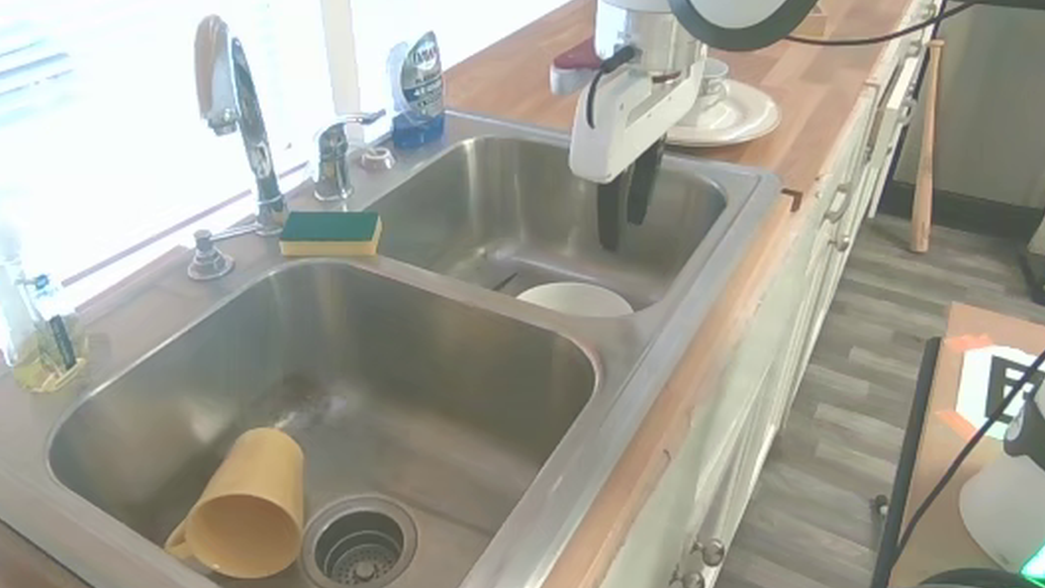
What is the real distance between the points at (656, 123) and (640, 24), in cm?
10.4
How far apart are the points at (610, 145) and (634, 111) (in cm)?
4.8
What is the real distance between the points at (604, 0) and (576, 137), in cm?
11.6
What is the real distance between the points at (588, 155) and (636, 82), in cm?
6.9
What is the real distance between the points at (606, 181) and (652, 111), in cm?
7.0
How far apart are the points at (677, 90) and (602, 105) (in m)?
0.139
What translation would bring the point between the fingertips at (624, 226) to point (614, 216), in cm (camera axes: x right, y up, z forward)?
-1.9, 0.6, -5.1
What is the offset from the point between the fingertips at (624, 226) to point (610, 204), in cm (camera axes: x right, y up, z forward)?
-2.4, 1.6, -5.7
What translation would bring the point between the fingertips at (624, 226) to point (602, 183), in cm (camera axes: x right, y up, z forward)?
-3.2, 3.5, -6.8
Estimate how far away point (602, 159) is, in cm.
61.7
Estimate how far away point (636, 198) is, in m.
0.769
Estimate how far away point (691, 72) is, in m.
0.723
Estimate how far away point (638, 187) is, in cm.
76.1
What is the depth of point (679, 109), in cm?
72.6
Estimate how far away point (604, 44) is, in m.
0.638
